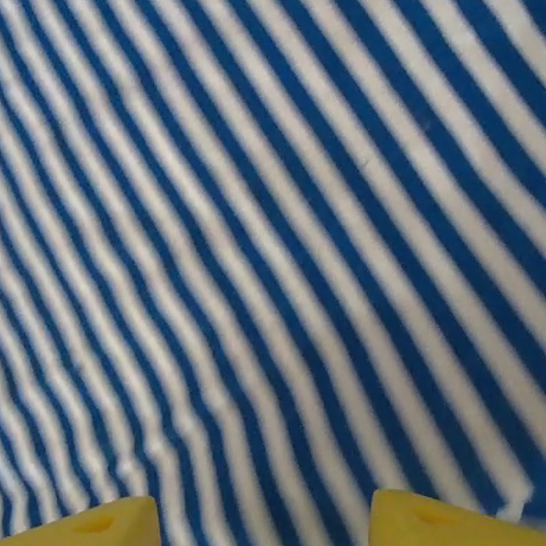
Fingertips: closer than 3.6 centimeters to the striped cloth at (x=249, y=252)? no
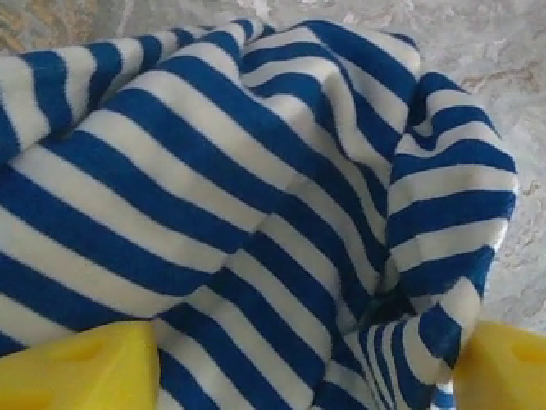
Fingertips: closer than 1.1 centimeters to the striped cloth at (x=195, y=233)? no
